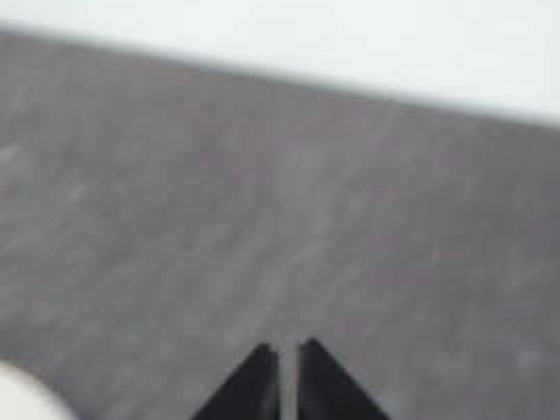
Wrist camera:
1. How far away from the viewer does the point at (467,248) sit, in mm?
624 mm
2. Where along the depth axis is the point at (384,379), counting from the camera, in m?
0.525 m
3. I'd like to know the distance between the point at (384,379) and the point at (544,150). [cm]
28.9 cm
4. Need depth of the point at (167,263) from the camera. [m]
0.610 m
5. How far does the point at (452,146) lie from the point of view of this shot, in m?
0.732 m
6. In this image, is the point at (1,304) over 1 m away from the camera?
No
